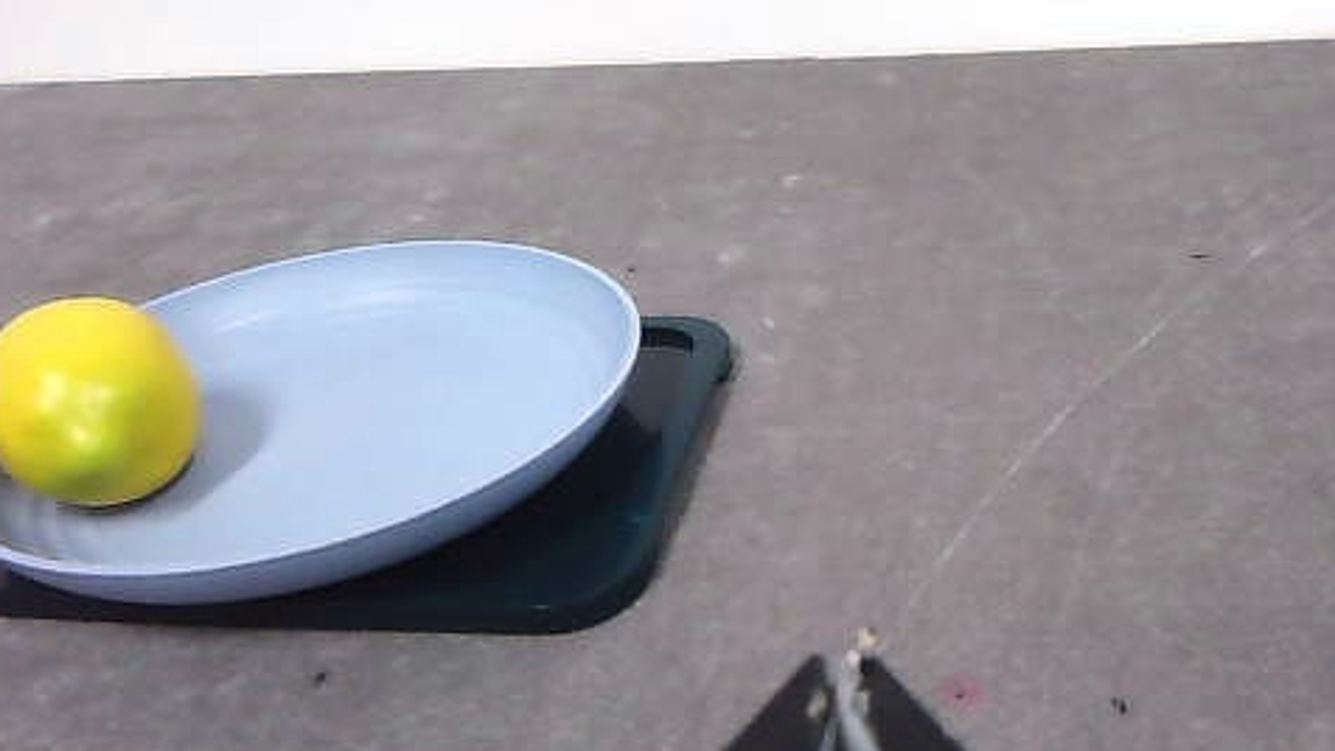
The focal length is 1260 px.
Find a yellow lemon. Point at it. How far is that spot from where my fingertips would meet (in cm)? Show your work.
Where the fingertips would meet: pixel (851, 747), depth ≈ 12.3 cm
Yellow lemon: pixel (85, 385), depth ≈ 34.6 cm
Ahead = object depth − fingertip depth = 34.6 − 12.3 = 22.3 cm
Right of the fingertips ≈ -20.6 cm
Down from the fingertips ≈ -4.6 cm
Total distance = √(ahead² + right² + down²) = √(22.3² + (-20.6)² + (-4.6)²) = 30.7 cm
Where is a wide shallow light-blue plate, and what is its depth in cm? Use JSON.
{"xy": [399, 390], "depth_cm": 41.9}
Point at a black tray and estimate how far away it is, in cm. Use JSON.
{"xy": [573, 553], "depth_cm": 34.7}
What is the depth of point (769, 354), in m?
0.448
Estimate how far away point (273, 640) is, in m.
0.335
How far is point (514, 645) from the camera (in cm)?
32.7
